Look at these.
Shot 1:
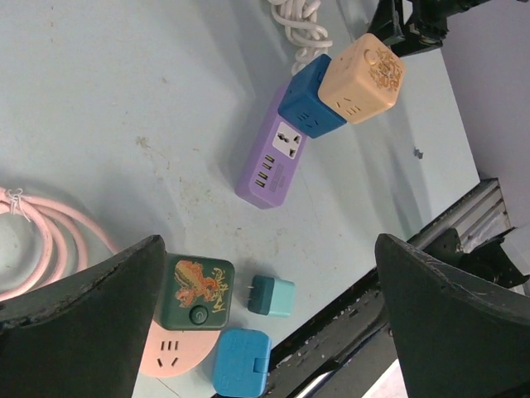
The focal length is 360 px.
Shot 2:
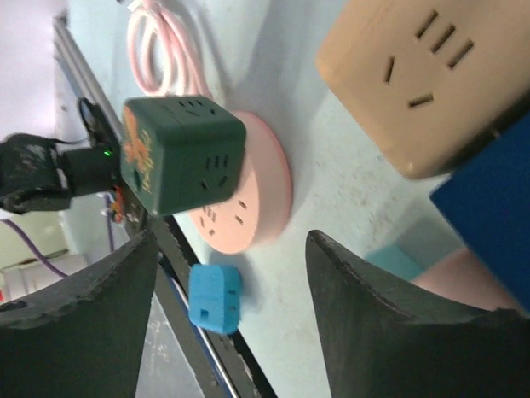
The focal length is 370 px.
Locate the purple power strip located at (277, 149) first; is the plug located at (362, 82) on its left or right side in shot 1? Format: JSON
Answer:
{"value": "right"}
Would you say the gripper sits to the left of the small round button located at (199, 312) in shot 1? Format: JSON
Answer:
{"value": false}
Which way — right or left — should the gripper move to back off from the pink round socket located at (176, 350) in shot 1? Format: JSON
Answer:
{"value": "right"}
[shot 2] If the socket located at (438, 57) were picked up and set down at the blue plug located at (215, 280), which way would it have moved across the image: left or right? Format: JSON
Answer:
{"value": "left"}
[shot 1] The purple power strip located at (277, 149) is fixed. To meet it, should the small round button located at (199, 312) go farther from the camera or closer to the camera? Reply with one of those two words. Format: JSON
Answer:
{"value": "farther"}
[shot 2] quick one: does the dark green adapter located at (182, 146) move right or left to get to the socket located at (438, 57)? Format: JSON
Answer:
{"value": "right"}
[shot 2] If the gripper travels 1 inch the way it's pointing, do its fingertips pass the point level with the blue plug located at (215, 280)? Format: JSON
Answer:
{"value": false}
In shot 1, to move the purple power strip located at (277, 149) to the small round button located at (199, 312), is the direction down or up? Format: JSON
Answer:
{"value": "down"}
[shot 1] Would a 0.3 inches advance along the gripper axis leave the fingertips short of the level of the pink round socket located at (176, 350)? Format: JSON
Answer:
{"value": true}
